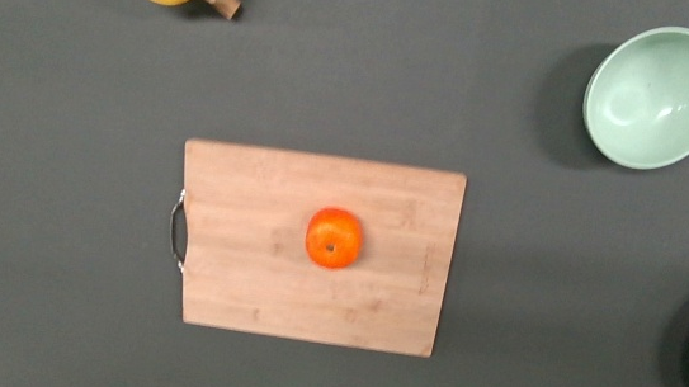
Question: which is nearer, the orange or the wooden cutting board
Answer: the orange

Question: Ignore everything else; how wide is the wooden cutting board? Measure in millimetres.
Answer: 322mm

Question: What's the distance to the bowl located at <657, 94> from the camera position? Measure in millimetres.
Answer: 528mm

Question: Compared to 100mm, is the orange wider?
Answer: no

